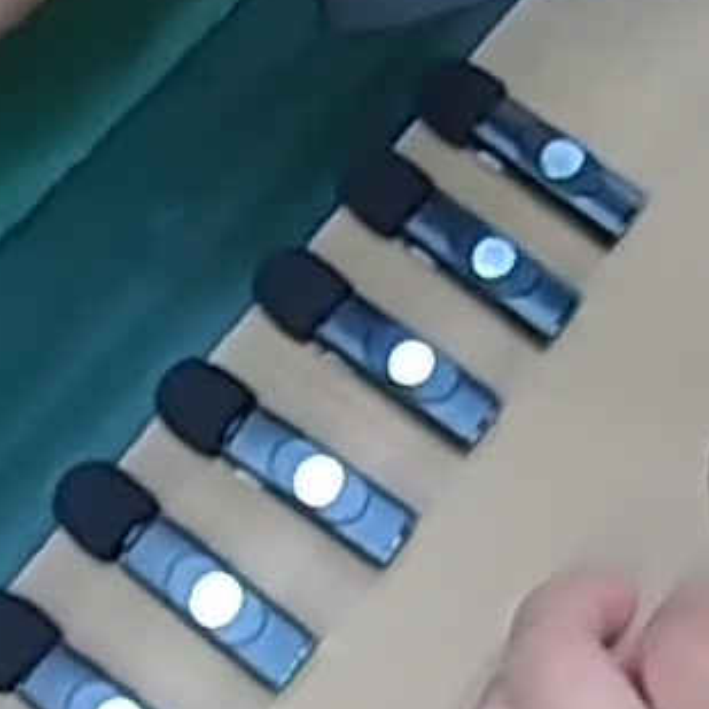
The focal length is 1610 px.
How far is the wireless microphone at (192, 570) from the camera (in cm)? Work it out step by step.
Edge pixels: (63, 476), (296, 678)
Real size across the view ≈ 6.8 cm
Size in pixels = √((296 - 63)² + (678 - 476)²) = 308 px
Distance = focal length · real size / size in pixels = 1610 · 6.8 / 308 = 35.5 cm
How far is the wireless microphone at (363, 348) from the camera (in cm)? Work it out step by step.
Edge pixels: (262, 264), (486, 433)
Real size across the view ≈ 6.6 cm
Size in pixels = √((486 - 262)² + (433 - 264)²) = 281 px
Distance = focal length · real size / size in pixels = 1610 · 6.6 / 281 = 37.8 cm
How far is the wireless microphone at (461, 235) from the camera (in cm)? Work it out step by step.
Edge pixels: (354, 167), (565, 328)
Real size across the view ≈ 6.4 cm
Size in pixels = √((565 - 354)² + (328 - 167)²) = 265 px
Distance = focal length · real size / size in pixels = 1610 · 6.4 / 265 = 38.9 cm
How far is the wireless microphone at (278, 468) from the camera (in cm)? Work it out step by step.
Edge pixels: (163, 375), (398, 552)
Real size across the view ≈ 6.7 cm
Size in pixels = √((398 - 163)² + (552 - 375)²) = 294 px
Distance = focal length · real size / size in pixels = 1610 · 6.7 / 294 = 36.7 cm
